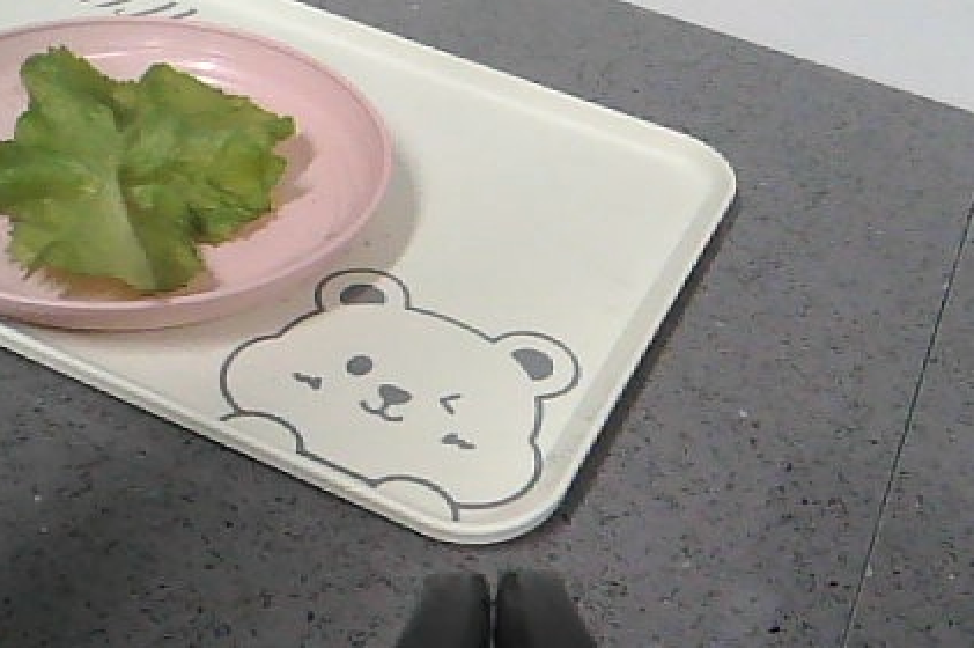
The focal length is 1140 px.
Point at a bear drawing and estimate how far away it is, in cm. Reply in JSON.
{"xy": [382, 389], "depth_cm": 40.1}
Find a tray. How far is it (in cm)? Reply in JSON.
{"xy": [438, 373], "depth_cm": 41.1}
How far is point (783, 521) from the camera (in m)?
0.38
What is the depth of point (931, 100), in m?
0.64
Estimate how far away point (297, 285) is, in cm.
43.5
